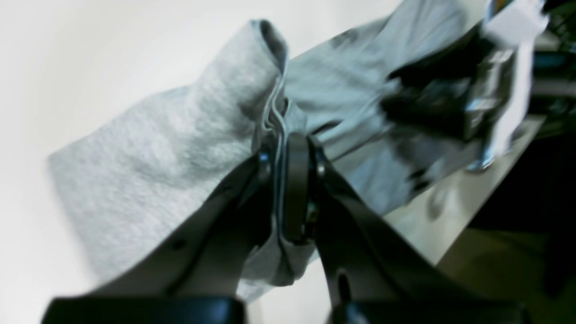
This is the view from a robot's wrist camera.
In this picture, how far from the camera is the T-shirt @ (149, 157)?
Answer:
About 8.2 inches
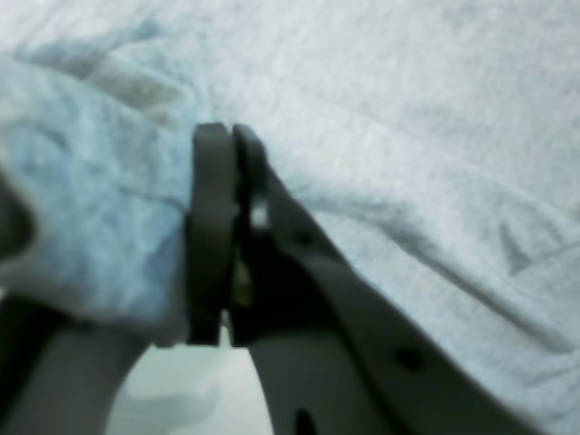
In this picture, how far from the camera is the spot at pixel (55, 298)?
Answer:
About 3.1 inches
